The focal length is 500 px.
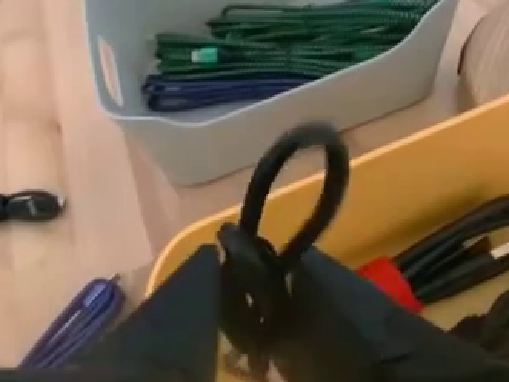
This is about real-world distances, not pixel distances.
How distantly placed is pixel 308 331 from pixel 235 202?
0.679 feet

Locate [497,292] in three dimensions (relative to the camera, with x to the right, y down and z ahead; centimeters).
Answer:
(11.0, 4.6, 23.7)

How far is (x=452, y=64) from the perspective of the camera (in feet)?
1.028

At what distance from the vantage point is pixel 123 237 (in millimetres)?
302

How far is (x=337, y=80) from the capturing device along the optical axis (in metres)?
0.258

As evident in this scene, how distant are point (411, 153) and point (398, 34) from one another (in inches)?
4.30

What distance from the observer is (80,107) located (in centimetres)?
36.9

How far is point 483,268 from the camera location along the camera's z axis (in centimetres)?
23.1

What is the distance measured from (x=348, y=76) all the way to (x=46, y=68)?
26.9 cm

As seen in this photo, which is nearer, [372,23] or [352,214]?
[352,214]

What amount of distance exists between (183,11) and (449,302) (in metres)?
0.246

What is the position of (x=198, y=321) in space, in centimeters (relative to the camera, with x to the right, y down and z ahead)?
(-0.8, 1.8, 6.9)

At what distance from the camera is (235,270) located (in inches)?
3.91

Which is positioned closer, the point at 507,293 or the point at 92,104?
the point at 507,293

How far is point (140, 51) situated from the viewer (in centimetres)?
34.3

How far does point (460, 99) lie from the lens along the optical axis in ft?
0.937

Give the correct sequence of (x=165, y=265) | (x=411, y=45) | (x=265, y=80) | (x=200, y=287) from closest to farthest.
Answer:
1. (x=200, y=287)
2. (x=165, y=265)
3. (x=411, y=45)
4. (x=265, y=80)

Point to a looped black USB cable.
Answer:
[279, 228]
